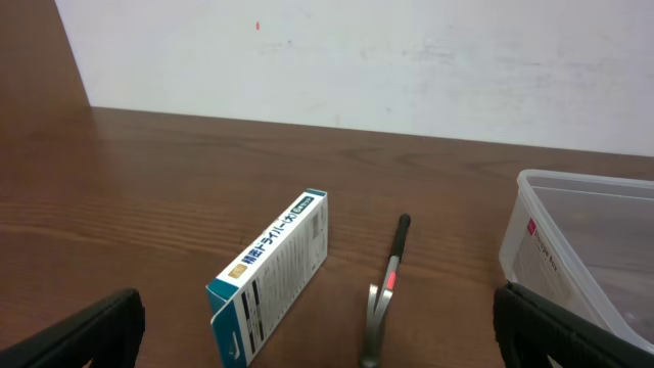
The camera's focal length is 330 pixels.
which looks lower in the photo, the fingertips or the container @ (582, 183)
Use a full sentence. In the photo, the fingertips appear lower than the container @ (582, 183).
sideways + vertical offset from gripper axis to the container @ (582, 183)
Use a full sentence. To center the container @ (582, 183) on the tool axis, the gripper moves 8.9 in right and 2.2 in down.
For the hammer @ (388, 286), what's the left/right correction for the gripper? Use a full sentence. Seen from the wrist camera, the hammer @ (388, 286) is offset from the fingertips by 2.2 in right.
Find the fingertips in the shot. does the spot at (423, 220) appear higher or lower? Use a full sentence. In the shot, the spot at (423, 220) appears higher than the fingertips.
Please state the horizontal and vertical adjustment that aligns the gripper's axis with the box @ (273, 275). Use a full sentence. The alignment correction needed for the box @ (273, 275) in the tool frame is 1.6 in left and 3.8 in down.
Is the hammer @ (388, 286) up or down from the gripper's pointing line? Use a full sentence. In the gripper's own frame, pointing straight at the hammer @ (388, 286) requires the gripper to move down.
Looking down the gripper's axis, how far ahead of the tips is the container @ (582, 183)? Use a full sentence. Depth-wise, along the approach, the container @ (582, 183) lies in front of the fingers by 7.6 in.
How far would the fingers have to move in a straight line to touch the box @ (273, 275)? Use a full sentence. The separation between the fingertips and the box @ (273, 275) measures 6.2 in.
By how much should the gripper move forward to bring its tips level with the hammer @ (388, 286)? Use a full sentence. The along-axis distance from the fingertips to the hammer @ (388, 286) works out to 6.3 in.
